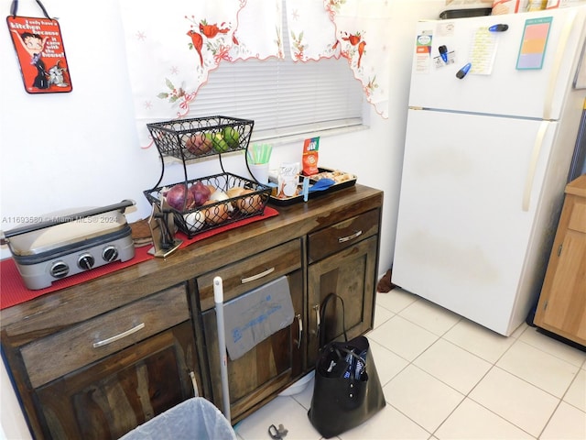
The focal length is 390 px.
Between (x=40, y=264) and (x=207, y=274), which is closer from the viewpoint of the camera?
(x=40, y=264)

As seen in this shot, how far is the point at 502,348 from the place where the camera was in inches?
82.7

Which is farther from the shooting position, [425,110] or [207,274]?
[425,110]

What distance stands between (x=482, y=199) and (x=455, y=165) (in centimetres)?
22

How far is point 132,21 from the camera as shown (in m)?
1.23

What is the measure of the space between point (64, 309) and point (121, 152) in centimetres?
60

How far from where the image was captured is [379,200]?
1.78 metres

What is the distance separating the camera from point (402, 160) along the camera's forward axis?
8.21 ft

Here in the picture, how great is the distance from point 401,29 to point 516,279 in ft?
4.66

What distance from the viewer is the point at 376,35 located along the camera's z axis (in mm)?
1868

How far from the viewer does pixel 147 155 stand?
1.45m

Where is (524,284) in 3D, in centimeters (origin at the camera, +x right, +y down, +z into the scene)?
(120, 33, 204)

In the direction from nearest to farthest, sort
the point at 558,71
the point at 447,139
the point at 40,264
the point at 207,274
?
the point at 40,264 → the point at 207,274 → the point at 558,71 → the point at 447,139

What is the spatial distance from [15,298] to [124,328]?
0.28 meters

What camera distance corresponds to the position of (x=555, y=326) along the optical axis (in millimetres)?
2061

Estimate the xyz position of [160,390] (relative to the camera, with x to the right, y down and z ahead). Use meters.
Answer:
(-0.43, 0.56, 1.28)

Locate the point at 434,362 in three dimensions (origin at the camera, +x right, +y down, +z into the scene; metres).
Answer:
(0.72, 0.73, 2.02)

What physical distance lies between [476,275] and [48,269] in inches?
78.1

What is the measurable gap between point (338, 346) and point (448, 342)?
2.85ft

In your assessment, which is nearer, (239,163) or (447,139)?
(239,163)

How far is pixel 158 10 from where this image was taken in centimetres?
127

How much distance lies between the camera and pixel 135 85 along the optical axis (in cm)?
129

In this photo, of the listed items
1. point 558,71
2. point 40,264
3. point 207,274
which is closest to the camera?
point 40,264
